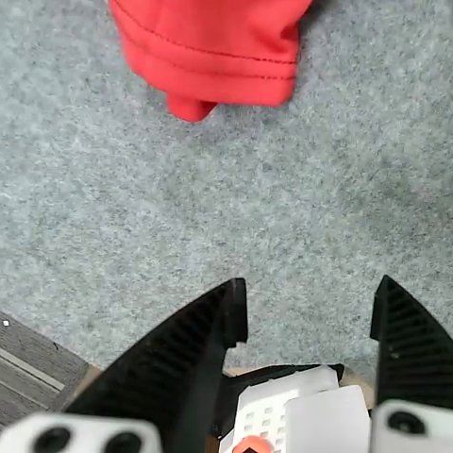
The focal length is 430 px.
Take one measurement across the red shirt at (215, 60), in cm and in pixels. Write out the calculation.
True span ≈ 6.5 cm
Opposite edges: (126, 60), (297, 60)
Apparent span = 297 − 126 = 171 px
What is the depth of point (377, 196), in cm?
20.5
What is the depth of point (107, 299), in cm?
23.3
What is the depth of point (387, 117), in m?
0.191
